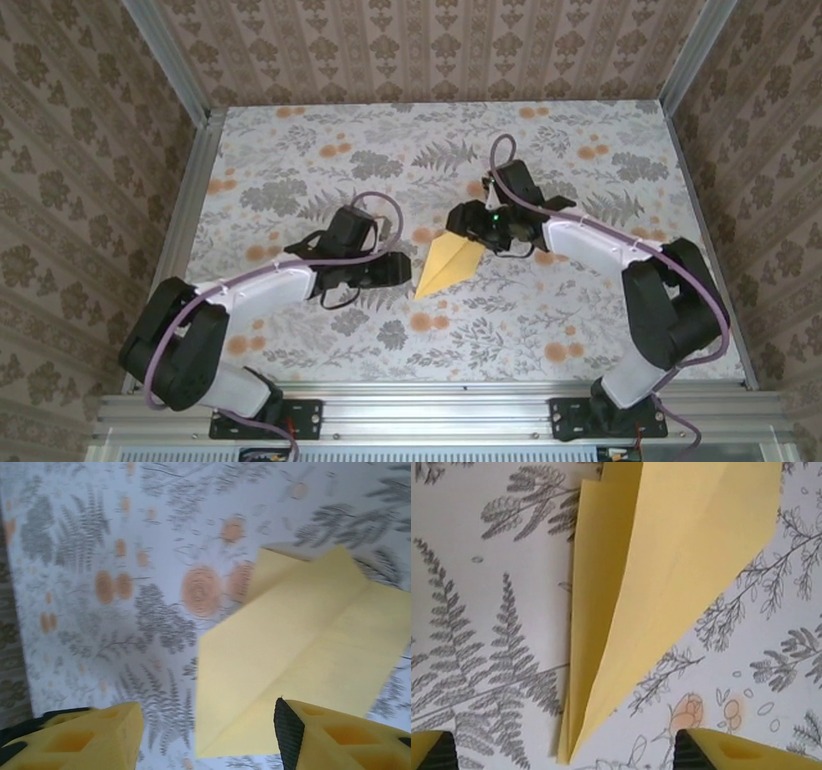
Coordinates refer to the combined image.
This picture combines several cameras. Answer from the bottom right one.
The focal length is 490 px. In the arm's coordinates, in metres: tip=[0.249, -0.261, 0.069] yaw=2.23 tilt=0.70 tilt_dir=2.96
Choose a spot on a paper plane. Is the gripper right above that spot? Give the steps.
Paper plane: at (689, 486)
Spot straight below the gripper: (464, 692)
Error right in the picture ~ 0.068 m
Error up in the picture ~ 0.061 m
Picture right, in the arm's axes = (cos(yaw), sin(yaw)) = (cos(2.23), sin(2.23)) = (-0.612, 0.790)
Picture up, in the arm's axes = (-sin(yaw), cos(yaw)) = (-0.790, -0.612)
Move = error right * picture right + error up * picture up = 0.068 * (-0.612, 0.790) + 0.061 * (-0.790, -0.612) = (-0.090, 0.016) m
New position = tip + move = (0.249, -0.261) + (-0.090, 0.016) = (0.159, -0.245) m
Distance to move = sqrt((-0.090)**2 + 0.016**2) = 0.091 m
Lined up (within 0.02 m)? 0.091 >= 0.02, so no
